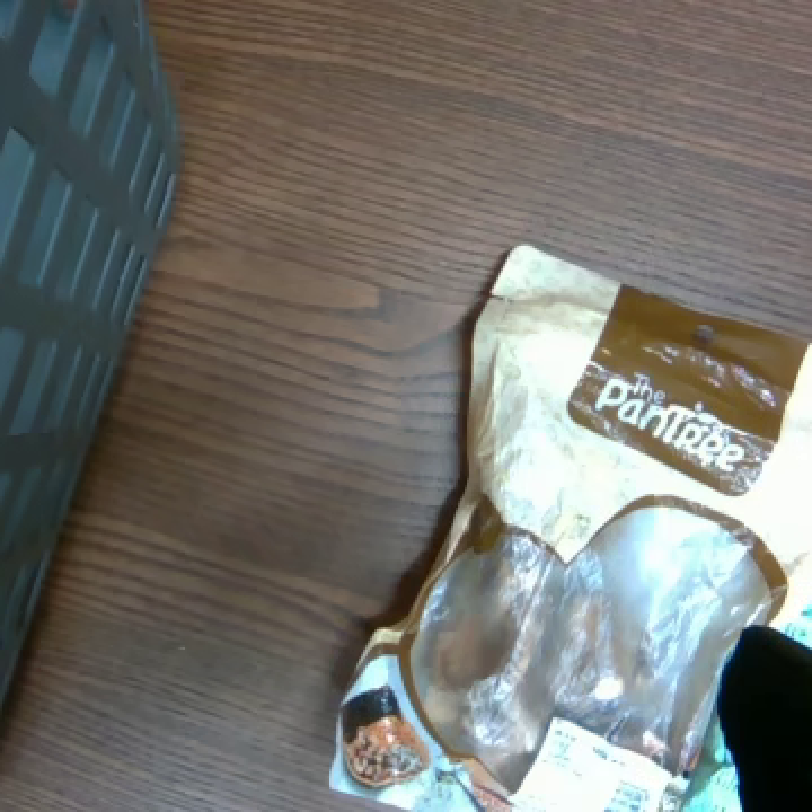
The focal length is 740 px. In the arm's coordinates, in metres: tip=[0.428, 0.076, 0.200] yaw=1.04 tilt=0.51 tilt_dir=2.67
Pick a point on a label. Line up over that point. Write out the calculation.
Label: at (686, 382)
Going straight down, the gripper lands at: (344, 515)
Gap right in the image ≈ 0.123 m
Gap up in the image ≈ 0.053 m
Image right, in the arm's axes = (cos(yaw), sin(yaw)) = (cos(1.04), sin(1.04)) = (0.506, 0.862)
Image up, in the arm's axes = (-sin(yaw), cos(yaw)) = (-0.862, 0.506)
Move = gap right * image right + gap up * image up = 0.123 * (0.506, 0.862) + 0.053 * (-0.862, 0.506) = (0.017, 0.133) m
New position = tip + move = (0.428, 0.076) + (0.017, 0.133) = (0.445, 0.209) m
Distance to move = sqrt(0.017^2 + 0.133^2) = 0.134 m
Lined up already (within 0.02 m)? 0.134 >= 0.02, so no
